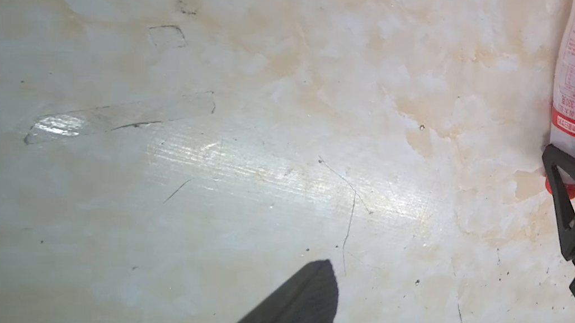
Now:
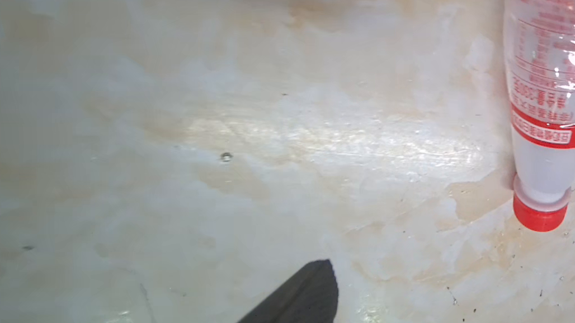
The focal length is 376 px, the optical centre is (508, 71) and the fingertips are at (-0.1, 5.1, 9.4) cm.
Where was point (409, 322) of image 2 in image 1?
[470, 271]
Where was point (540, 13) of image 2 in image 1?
out of view
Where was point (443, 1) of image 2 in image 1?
[539, 60]
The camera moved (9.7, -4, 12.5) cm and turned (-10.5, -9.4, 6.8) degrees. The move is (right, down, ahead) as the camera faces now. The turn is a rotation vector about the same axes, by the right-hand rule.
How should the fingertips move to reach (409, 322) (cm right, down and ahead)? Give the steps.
Match in image 1: (470, 271)
Lens distortion: small
With the camera's turn undone = (470, 271) rotated by (10.5, 9.4, -6.8) degrees = (551, 189)
Parallax in x = 551 - 409 = 142 px
Pixels from centre = 551 - 508 = 43 px
Depth = (focal length * move right - pixels from centre * move ahead) / parallax = (376 * 9.7 - 43 * 12.5) / 142 = (3647.2 - 537.5) / 142 = 3109.7 / 142 = 21.9 cm
Right of the camera: about -5.8 cm
Down from the camera: about 13.7 cm
Offset = (right, down, depth) - fingertips = (-5.8, 13.7, 21.9) - (-0.1, 5.1, 9.4) = (-5.7, 8.6, 12.5) cm
Is that point where the fingertips would close? no
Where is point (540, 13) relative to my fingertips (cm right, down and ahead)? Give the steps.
Match in image 1: out of view, so can't triangulate
Estimated depth: about 13.3 cm
Right of the camera: about 1.1 cm
Down from the camera: about -1.9 cm
Offset = (right, down, depth) - fingertips = (1.1, -1.9, 13.3) - (-0.1, 5.1, 9.4) = (1.2, -7.0, 3.9) cm
Is that point where the fingertips would close? no
